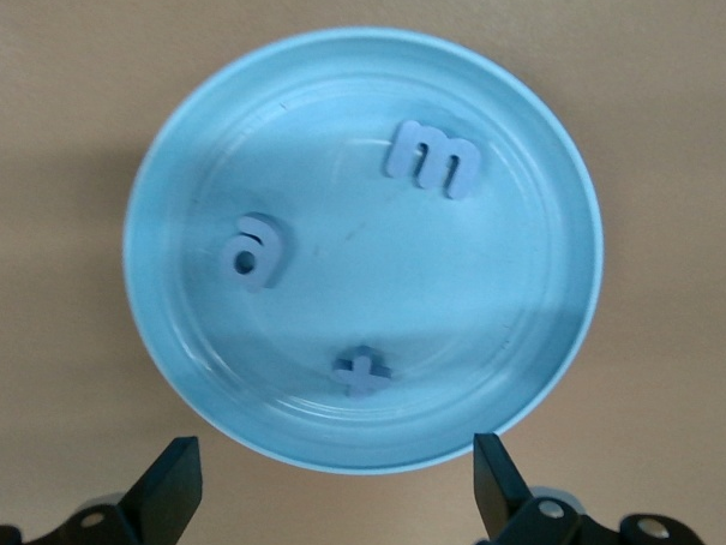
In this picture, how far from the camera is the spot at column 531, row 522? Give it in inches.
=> ~3.9 in
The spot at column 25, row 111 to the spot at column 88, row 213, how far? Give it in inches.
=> ~1.8 in
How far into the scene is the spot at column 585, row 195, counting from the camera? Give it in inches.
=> ~7.1 in
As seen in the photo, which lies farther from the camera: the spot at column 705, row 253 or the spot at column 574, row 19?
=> the spot at column 705, row 253
